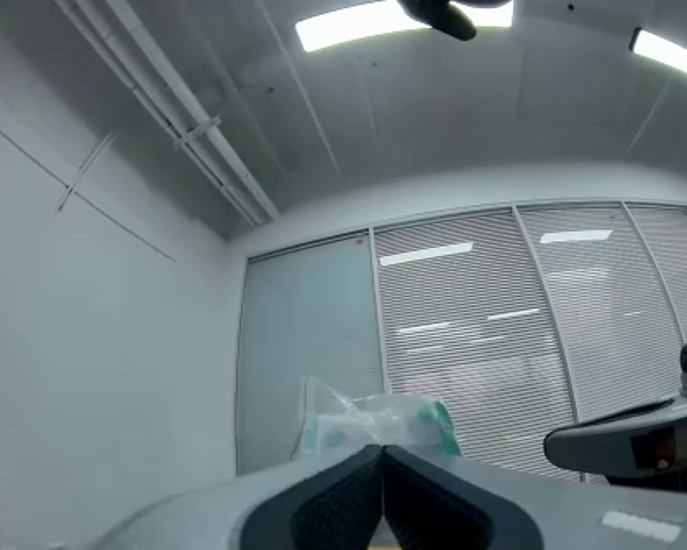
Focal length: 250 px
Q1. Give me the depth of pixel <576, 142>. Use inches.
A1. About 74.5 inches.

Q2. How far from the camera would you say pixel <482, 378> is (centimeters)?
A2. About 119.3 centimeters.

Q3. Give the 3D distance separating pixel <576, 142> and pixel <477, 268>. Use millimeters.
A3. About 2143 millimeters.

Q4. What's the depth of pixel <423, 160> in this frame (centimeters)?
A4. About 221.8 centimeters.

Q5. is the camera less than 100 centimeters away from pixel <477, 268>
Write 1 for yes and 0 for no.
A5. 0

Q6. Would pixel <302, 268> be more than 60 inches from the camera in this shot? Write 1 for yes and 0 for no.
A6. 1

